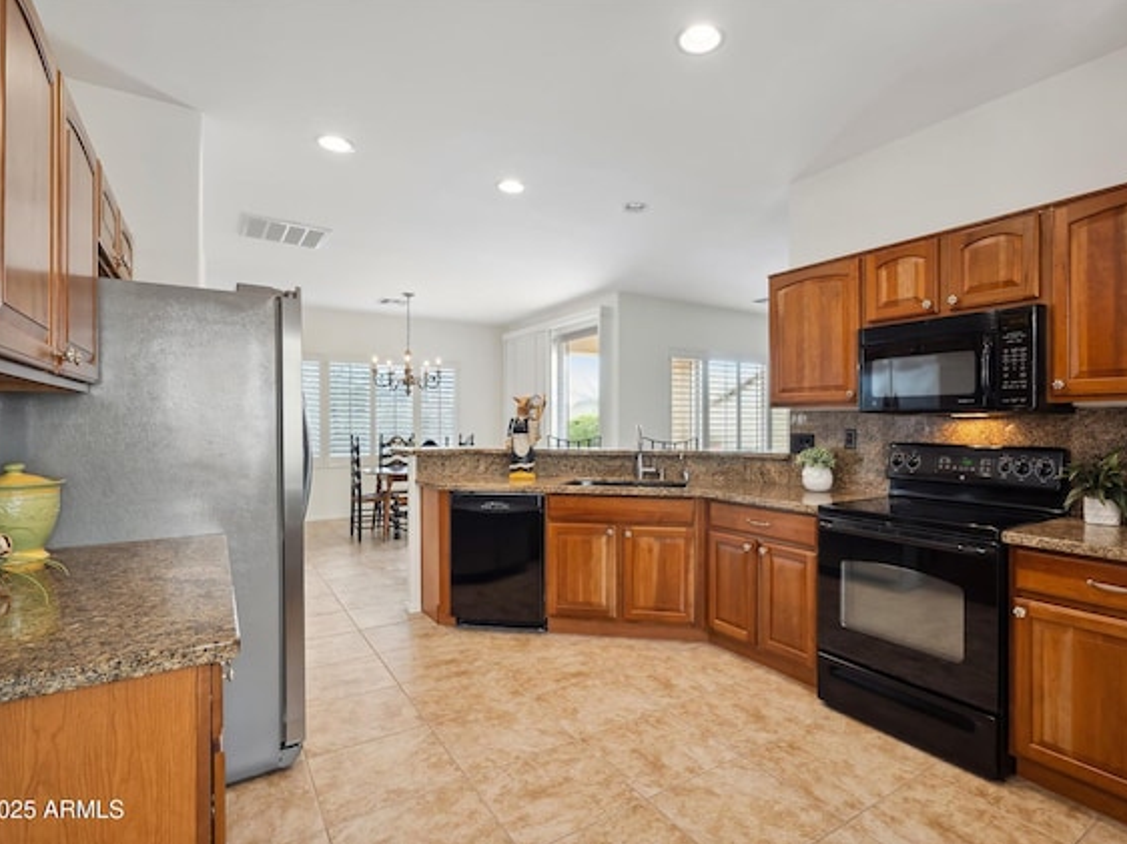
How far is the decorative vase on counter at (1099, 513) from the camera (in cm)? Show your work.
Edge pixels: (1082, 511), (1121, 511)
Real size ≈ 14.6 cm
Apparent size = 1121 - 1082 = 39 px
Focal length ≈ 600 px
Distance = focal length · real size / apparent size = 600 · 14.6 / 39 = 224.6 cm
